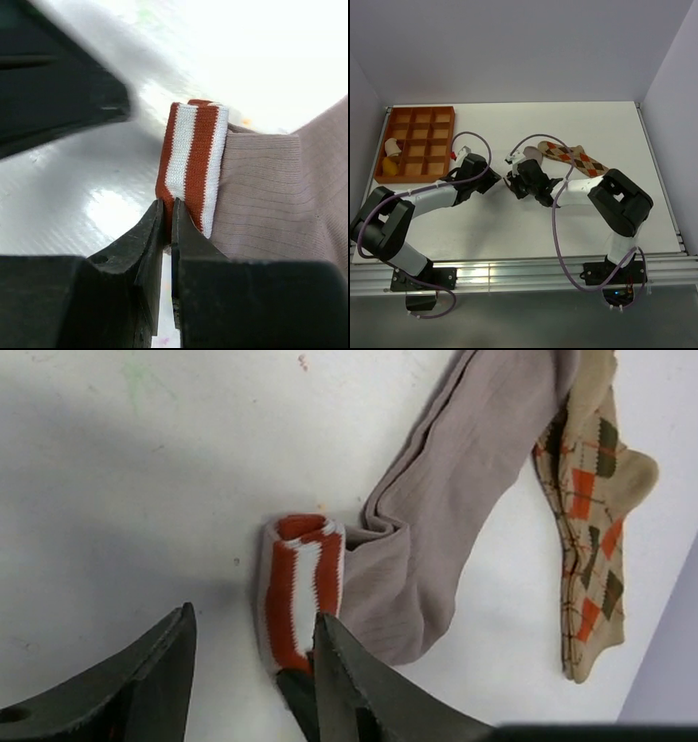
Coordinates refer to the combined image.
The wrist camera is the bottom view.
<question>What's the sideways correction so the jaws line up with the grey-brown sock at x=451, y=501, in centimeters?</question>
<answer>Right 9.5 centimeters</answer>
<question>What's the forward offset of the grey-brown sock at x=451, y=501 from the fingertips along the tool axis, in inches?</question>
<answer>Approx. 4.5 inches</answer>
